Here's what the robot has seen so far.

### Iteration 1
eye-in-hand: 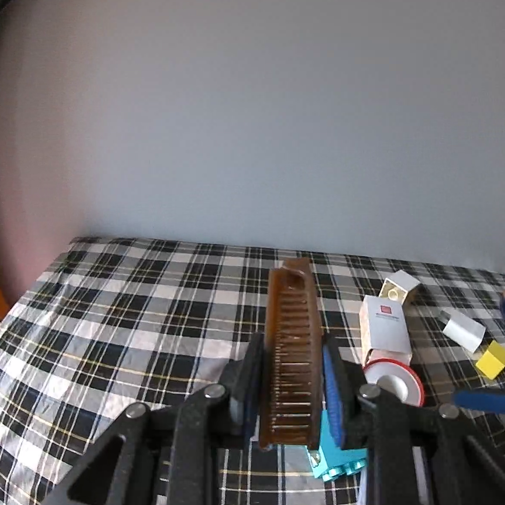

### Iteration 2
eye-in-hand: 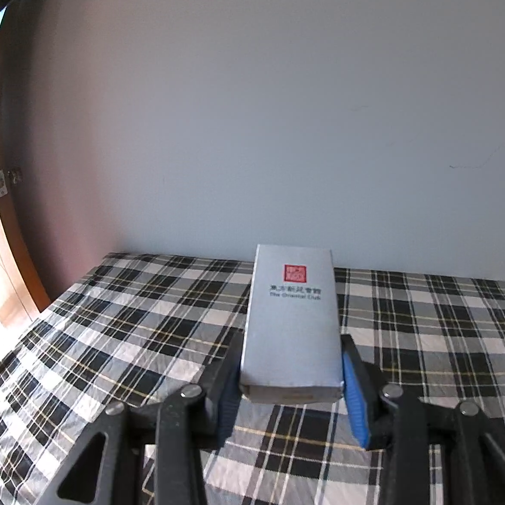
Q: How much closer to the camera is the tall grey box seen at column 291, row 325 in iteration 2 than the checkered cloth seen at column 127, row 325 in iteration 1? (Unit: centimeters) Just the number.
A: 10.3
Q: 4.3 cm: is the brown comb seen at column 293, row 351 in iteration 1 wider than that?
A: nope
